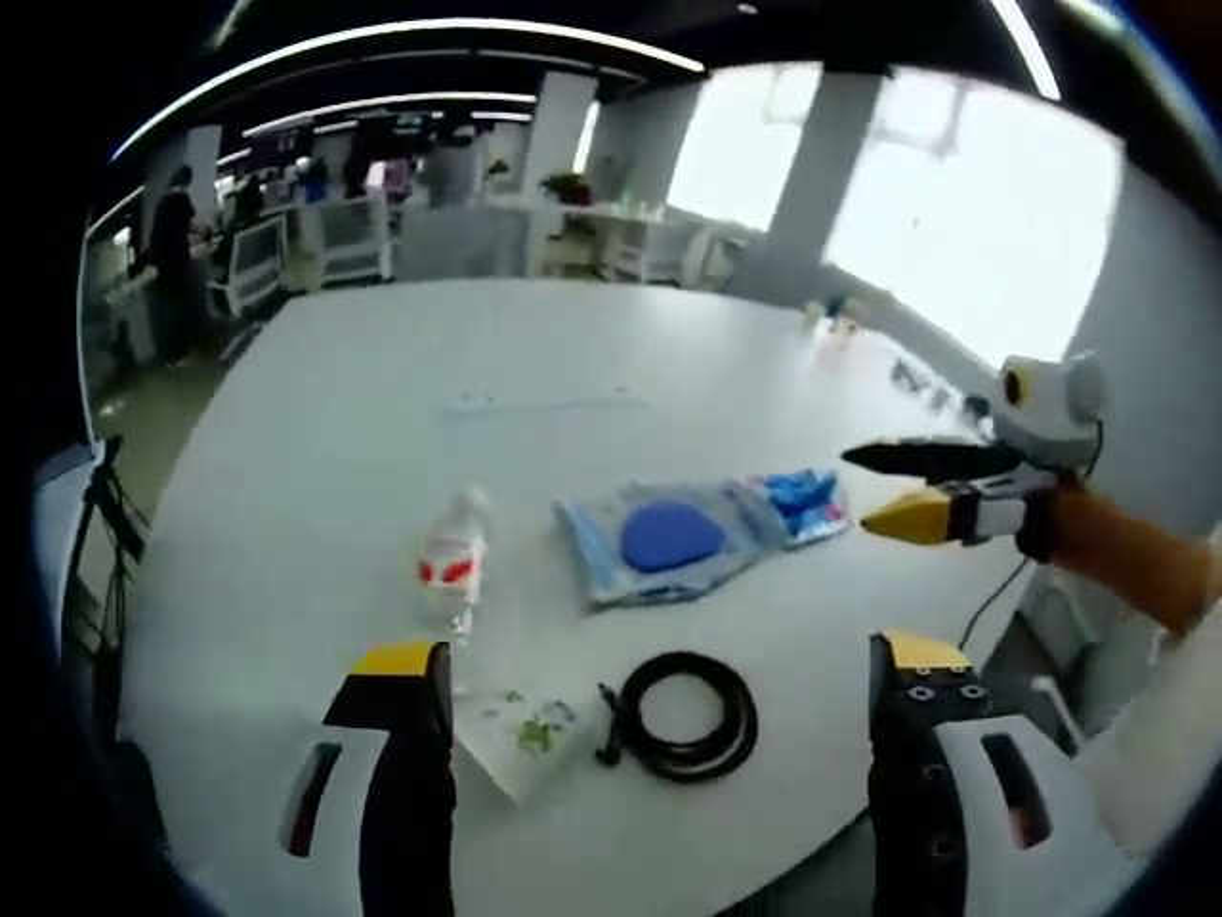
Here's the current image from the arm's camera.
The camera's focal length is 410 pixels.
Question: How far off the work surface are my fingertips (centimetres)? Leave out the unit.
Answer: 18.8

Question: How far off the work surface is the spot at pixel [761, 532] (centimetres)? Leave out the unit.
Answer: 1.5

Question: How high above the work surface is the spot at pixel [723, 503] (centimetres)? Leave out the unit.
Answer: 1.6

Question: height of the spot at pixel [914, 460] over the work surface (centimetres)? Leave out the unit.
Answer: 19.8

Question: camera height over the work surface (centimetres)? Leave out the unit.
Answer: 30.5

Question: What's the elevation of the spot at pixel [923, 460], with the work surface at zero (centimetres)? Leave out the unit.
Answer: 20.2

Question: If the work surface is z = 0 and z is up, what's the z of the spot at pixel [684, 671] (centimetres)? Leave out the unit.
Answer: 0.0

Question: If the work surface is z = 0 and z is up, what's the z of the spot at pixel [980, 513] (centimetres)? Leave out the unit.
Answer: 22.3

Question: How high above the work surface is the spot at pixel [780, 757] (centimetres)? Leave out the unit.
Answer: 0.0

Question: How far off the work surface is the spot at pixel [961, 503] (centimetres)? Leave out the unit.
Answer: 22.2

